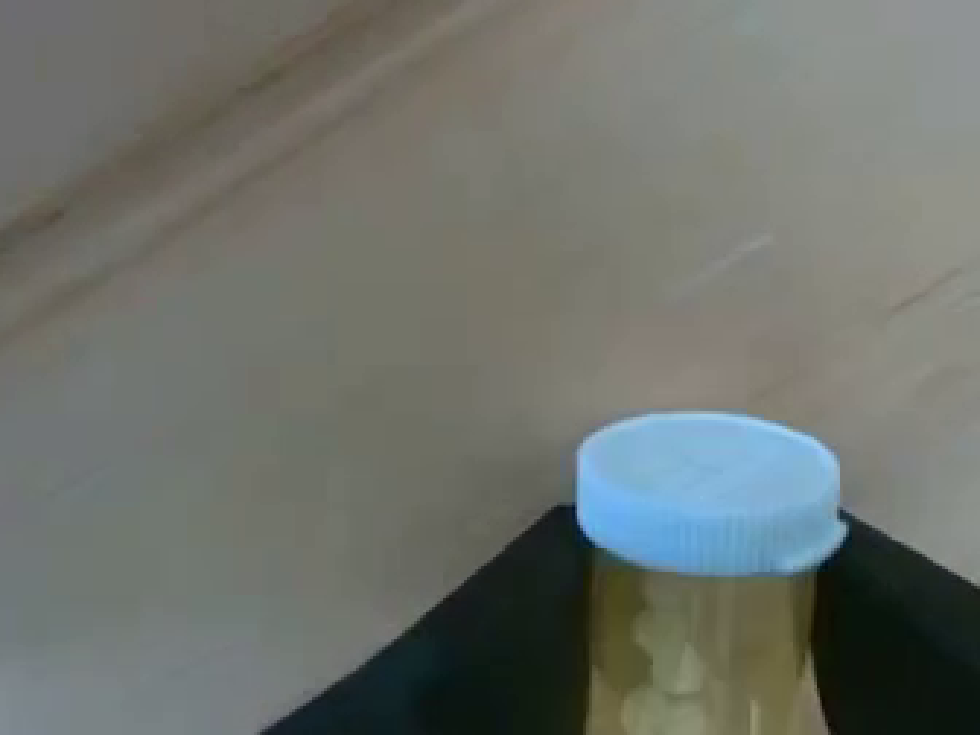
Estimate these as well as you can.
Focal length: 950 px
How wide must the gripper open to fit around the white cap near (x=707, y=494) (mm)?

That'd be about 26 mm.

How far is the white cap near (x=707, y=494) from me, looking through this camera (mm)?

91 mm.

